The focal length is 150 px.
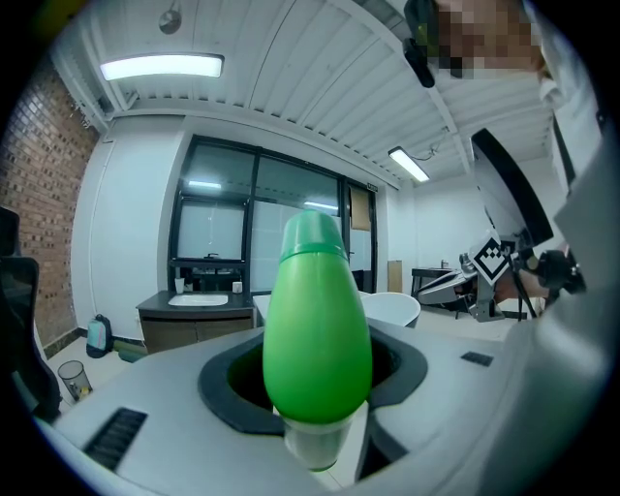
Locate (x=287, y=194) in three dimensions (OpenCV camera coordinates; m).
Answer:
(-0.354, -0.765, 2.081)

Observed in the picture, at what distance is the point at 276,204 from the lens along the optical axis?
197.5cm

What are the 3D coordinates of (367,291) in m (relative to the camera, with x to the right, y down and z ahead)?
(1.182, 0.948, 2.910)

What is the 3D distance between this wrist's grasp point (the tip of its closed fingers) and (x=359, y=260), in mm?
2802

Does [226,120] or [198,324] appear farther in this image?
[226,120]

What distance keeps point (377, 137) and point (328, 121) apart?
781 mm

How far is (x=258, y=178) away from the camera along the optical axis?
185.9cm

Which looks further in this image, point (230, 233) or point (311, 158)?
point (311, 158)

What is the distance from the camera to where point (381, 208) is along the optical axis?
9.467ft

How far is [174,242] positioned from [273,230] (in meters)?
1.211

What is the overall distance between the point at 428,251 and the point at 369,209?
1579mm

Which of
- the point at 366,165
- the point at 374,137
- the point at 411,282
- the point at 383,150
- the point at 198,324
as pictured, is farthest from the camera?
the point at 411,282

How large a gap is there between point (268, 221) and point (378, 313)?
174.9 cm

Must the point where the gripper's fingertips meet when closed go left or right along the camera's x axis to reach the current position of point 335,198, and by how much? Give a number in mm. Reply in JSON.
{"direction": "right", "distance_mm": 431}

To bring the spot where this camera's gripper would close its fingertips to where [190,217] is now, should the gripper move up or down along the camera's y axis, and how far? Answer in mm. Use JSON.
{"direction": "up", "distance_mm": 384}

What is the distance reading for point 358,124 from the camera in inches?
63.40

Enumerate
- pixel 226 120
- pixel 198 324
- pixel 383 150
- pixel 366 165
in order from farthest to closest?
pixel 366 165, pixel 383 150, pixel 226 120, pixel 198 324

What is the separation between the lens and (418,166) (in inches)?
67.91

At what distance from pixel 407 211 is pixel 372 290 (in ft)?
6.269

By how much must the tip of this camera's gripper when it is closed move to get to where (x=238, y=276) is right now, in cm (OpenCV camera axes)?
(-89.7, 32.1, 157.1)

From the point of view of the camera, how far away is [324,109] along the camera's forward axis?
1.421 meters

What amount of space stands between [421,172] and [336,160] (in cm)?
139.0

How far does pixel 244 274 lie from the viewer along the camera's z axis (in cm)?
168.4

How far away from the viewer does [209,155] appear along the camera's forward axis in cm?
152.5

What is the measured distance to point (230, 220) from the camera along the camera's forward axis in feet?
5.392

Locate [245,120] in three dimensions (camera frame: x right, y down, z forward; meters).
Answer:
(-0.770, -1.475, 1.329)

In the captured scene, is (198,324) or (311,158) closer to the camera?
(198,324)
